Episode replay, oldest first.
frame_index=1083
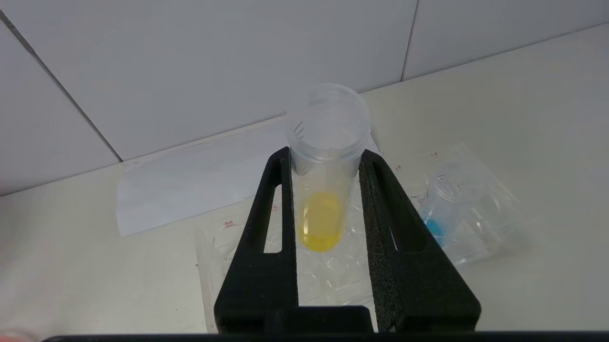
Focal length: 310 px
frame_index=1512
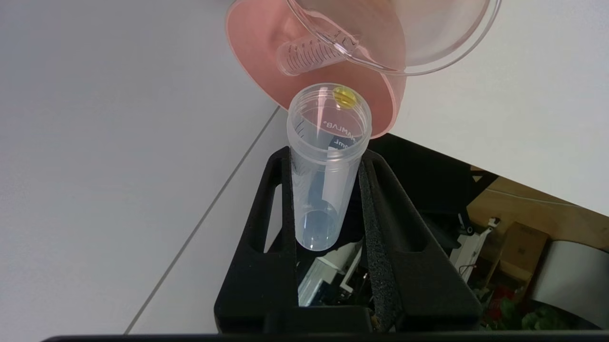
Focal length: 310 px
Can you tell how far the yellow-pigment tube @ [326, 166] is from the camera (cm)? 11.5 cm
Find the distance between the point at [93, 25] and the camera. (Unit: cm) 22.3 cm
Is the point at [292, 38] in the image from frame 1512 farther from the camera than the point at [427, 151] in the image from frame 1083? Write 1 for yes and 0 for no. 0
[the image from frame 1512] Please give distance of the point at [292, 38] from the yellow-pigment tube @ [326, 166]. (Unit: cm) 20.1 cm
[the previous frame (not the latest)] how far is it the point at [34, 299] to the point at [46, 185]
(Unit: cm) 14.8 cm
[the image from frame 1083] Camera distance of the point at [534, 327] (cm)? 24.3 cm
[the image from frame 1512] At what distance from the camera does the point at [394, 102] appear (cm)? 19.7 cm
